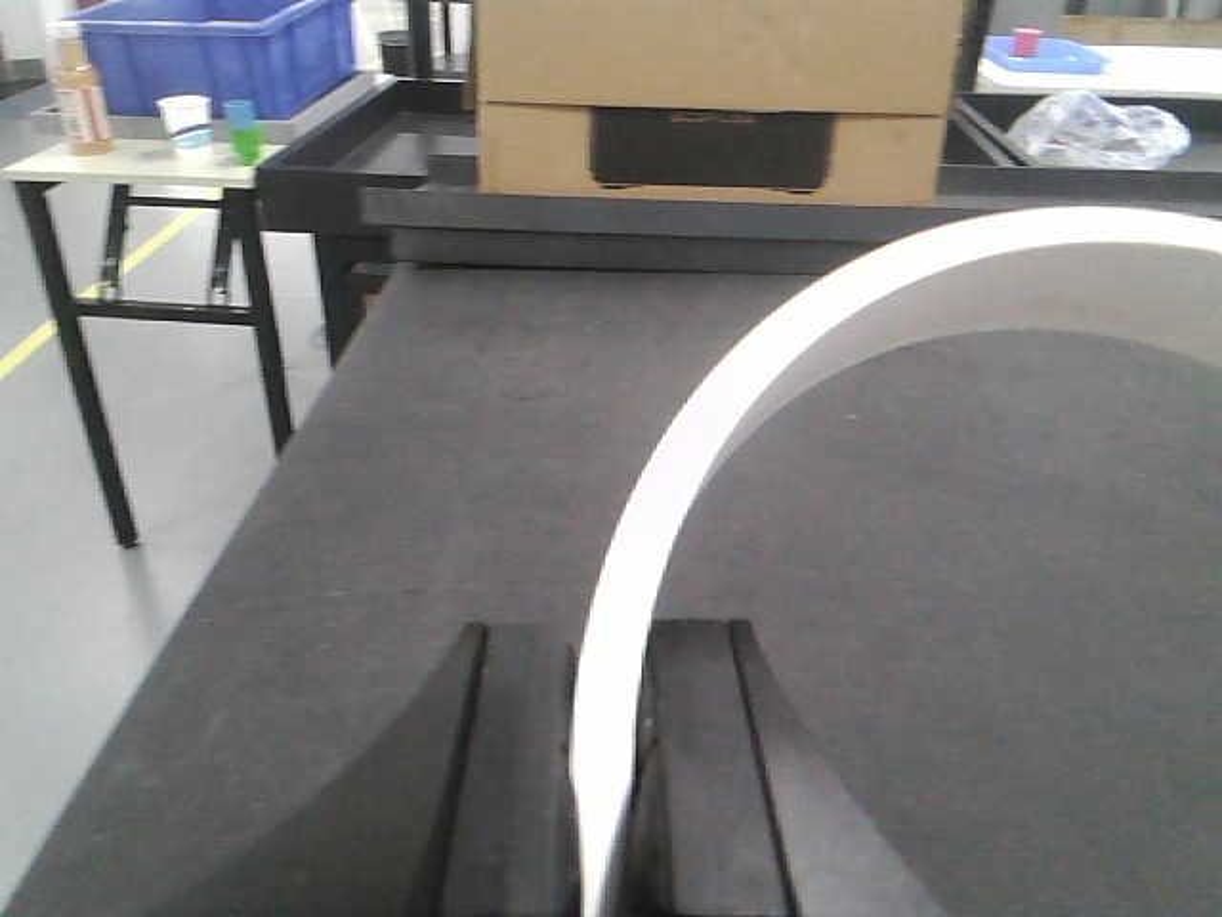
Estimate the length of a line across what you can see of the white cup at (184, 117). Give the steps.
Physical size ≈ 10.8 cm
Edges: (184, 96), (184, 157)
Size in pixels = 157 - 96 = 61 px
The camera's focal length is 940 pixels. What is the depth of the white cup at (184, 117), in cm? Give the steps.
Depth = focal length * physical size / size in pixels = 940 * 10.8 / 61 = 166.4 cm
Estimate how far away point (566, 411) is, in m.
0.78
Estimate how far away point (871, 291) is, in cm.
13.8
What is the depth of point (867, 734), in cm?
48.3
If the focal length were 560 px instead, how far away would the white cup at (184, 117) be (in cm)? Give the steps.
Depth = focal length * physical size / size in pixels = 560 * 10.8 / 61 = 99.1 cm
